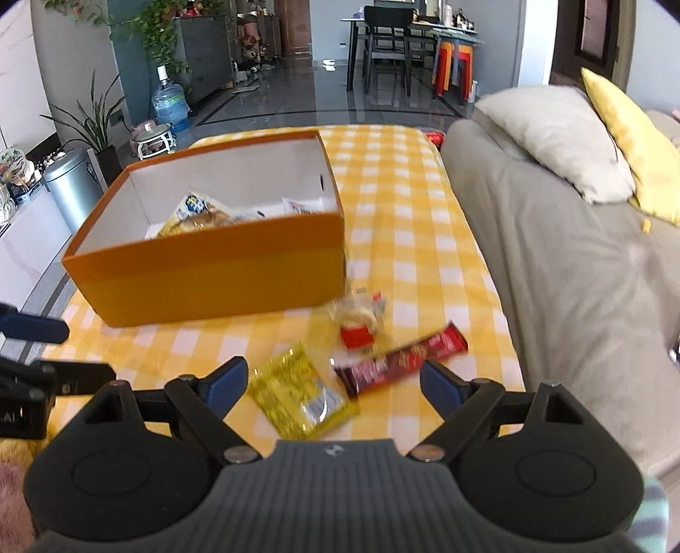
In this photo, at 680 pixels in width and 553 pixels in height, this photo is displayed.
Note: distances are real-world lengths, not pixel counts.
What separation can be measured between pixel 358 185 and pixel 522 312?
35.3cm

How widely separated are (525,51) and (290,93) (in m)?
2.08

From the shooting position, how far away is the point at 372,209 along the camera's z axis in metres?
0.45

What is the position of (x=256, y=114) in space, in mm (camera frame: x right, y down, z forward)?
(-610, -1332, 2153)

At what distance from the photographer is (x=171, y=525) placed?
0.114 feet

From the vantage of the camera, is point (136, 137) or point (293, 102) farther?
point (293, 102)

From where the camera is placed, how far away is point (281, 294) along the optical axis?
31.5 cm

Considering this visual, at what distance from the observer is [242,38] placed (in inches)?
140.25

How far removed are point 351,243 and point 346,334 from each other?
0.16m

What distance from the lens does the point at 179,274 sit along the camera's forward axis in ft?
0.90

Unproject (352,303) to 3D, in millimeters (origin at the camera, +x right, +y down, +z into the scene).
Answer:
(15, 15, 301)

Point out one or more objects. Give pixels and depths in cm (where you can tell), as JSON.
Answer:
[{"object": "glossy tiled floor", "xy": [276, 102], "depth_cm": 237.2}, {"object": "low table", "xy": [408, 221], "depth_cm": 43.3}, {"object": "grey sofa", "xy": [552, 263], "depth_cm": 43.8}, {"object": "beige cushion", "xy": [556, 140], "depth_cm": 50.8}, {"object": "water jug", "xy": [170, 102]}]

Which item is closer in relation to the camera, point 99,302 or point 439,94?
point 99,302

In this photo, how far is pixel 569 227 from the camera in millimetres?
444

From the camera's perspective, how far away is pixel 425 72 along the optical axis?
3314 millimetres

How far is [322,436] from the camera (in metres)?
0.24

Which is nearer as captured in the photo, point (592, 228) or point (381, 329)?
point (381, 329)

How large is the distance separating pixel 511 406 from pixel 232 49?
424.5 cm
